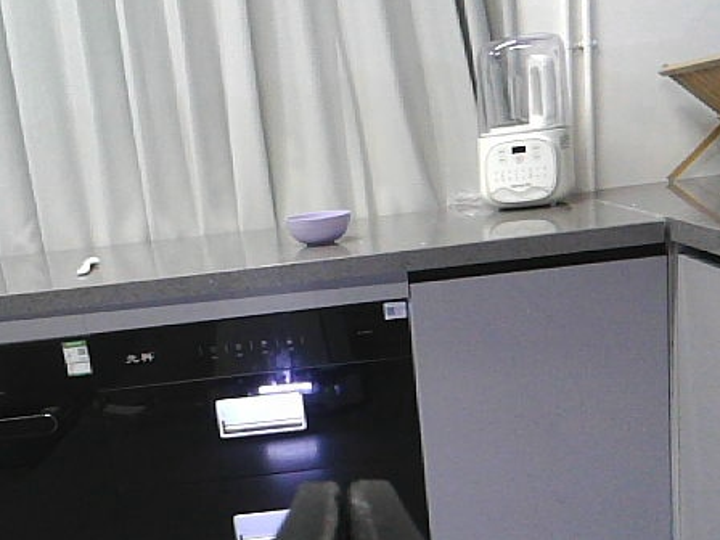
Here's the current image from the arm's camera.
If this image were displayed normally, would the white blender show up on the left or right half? right
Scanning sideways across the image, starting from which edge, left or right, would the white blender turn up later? left
